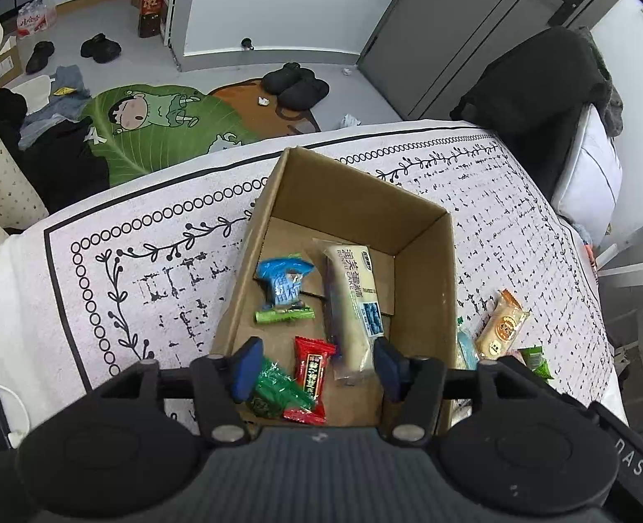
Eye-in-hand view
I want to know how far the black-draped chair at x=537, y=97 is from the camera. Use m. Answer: 0.449
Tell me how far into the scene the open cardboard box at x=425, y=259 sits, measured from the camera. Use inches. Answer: 10.7
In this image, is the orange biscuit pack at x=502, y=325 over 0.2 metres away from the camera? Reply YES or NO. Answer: YES
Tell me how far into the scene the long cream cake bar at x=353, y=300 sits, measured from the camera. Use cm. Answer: 25.3
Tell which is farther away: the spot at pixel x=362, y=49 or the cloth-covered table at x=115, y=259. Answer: spot at pixel x=362, y=49
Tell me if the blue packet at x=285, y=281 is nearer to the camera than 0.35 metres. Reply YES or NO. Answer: YES
